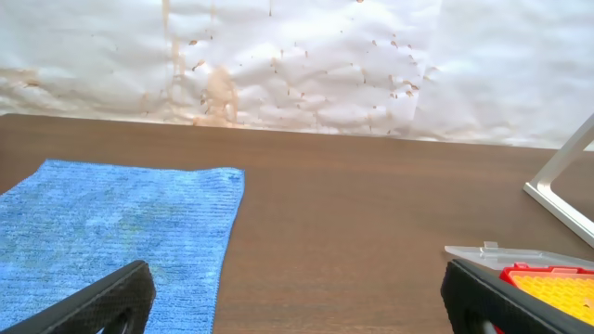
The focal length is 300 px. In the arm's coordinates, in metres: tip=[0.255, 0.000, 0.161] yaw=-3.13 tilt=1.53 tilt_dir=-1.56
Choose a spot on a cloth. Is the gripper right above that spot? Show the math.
Cloth: pixel (110, 231)
Going straight down, the gripper lands: below the image
Gap right in the image ≈ -0.202 m
Gap up in the image ≈ 0.178 m
Image right, in the arm's axes = (cos(yaw), sin(yaw)) = (cos(-3.13), sin(-3.13)) = (-1.000, -0.012)
Image up, in the arm's axes = (-sin(yaw), cos(yaw)) = (0.012, -1.000)
Move = gap right × image right + gap up × image up = -0.202 × (-1.000, -0.012) + 0.178 × (0.012, -1.000) = (0.204, -0.176) m
Target = tip + move = (0.255, 0.000) + (0.204, -0.176) = (0.459, -0.176) m
Distance to move = √(0.204² + (-0.176)²) = 0.269 m
Lined up (within 0.02 m)? 0.269 ≥ 0.02, so no
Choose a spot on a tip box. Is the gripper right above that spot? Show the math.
Tip box: pixel (548, 289)
Going straight down, the gripper lands: below the image
Gap right in the image ≈ 0.212 m
Gap up in the image ≈ 0.111 m
Image right, in the arm's axes = (cos(yaw), sin(yaw)) = (cos(-3.13), sin(-3.13)) = (-1.000, -0.012)
Image up, in the arm's axes = (-sin(yaw), cos(yaw)) = (0.012, -1.000)
Move = gap right × image right + gap up × image up = 0.212 × (-1.000, -0.012) + 0.111 × (0.012, -1.000) = (-0.211, -0.114) m
Target = tip + move = (0.255, 0.000) + (-0.211, -0.114) = (0.044, -0.114) m
Distance to move = √((-0.211)² + (-0.114)²) = 0.240 m
Lined up (within 0.02 m)? 0.240 ≥ 0.02, so no
